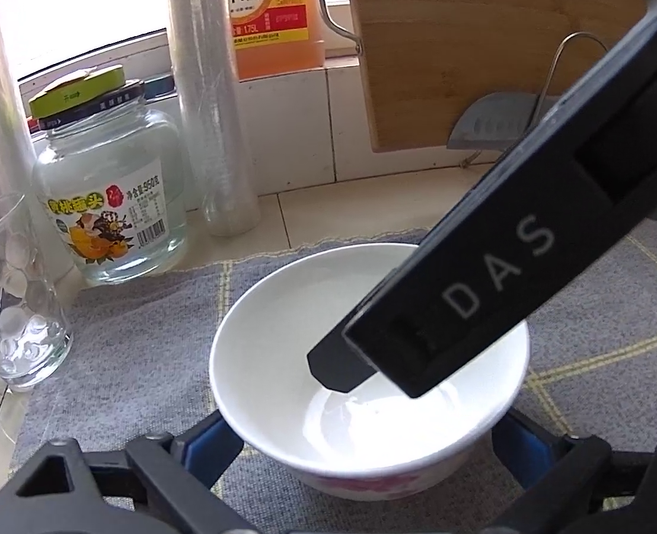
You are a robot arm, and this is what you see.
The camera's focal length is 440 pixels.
viewer distance to the grey checked mat located at [138, 335] (cm) ... 24.6
camera depth of the cutting board located at [494, 15] (cm) ... 30.0
the white bowl located at [280, 347] camera distance (cm) ... 17.5
point [401, 181] depth from viewpoint (cm) ... 39.9
distance from the white bowl located at [280, 347] to the cutting board located at [494, 15] (cm) ... 31.0
point [310, 239] z distance from camera (cm) ... 32.6
